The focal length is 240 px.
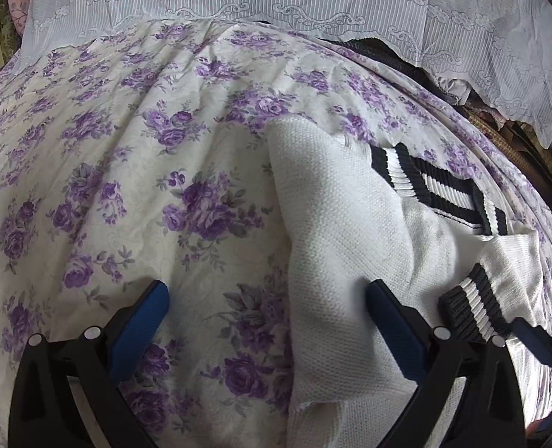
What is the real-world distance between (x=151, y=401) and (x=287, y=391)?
0.057 meters

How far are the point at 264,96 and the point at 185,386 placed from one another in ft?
0.690

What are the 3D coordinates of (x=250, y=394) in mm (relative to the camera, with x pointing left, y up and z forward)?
(10, -70, 78)

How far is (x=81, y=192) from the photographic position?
11.0 cm

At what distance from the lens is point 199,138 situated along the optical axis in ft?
0.496

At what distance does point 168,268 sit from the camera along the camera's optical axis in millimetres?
101

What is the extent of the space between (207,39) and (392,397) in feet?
1.271

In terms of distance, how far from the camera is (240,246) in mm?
114

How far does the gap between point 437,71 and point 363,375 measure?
54.9cm

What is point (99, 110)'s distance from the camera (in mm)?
151

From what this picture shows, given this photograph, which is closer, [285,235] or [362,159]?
[285,235]

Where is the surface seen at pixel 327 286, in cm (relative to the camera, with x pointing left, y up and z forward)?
(-2.1, -2.6, 9.4)

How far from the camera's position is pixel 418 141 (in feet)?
0.765

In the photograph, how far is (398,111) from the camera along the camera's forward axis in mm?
247

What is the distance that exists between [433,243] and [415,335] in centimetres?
10.6

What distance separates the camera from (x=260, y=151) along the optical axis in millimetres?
150

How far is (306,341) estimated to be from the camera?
88mm

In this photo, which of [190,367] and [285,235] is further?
[285,235]

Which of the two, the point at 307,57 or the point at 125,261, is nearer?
the point at 125,261

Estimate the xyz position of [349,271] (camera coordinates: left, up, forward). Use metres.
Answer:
(-0.033, -0.022, 0.104)

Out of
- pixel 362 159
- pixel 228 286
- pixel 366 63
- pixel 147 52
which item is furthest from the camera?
pixel 366 63

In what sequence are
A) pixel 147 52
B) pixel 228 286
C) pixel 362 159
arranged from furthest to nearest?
pixel 147 52 → pixel 362 159 → pixel 228 286

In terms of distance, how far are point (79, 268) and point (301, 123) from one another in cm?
14.5
